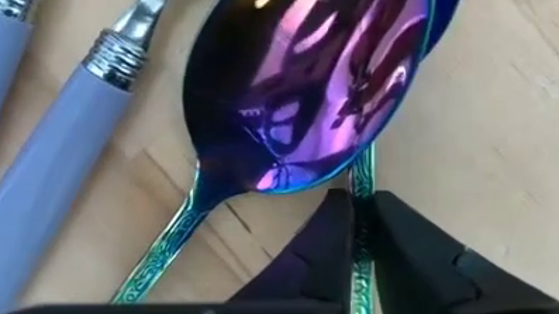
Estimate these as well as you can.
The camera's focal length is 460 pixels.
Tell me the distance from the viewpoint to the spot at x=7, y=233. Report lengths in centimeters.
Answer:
It's 10.0 cm away.
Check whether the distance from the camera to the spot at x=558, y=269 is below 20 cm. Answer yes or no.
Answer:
Yes.
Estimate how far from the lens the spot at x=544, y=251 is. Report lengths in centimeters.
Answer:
Depth: 9.9 cm.
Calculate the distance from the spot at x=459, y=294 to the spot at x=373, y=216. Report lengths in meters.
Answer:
I'd say 0.037 m.
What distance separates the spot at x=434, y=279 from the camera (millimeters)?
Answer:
Approximately 67 mm.
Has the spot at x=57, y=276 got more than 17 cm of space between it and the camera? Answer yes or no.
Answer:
No.
